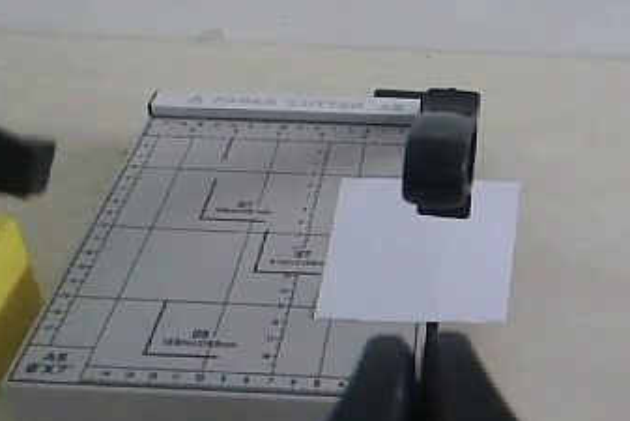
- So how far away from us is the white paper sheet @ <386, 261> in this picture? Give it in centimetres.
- 45.2 centimetres
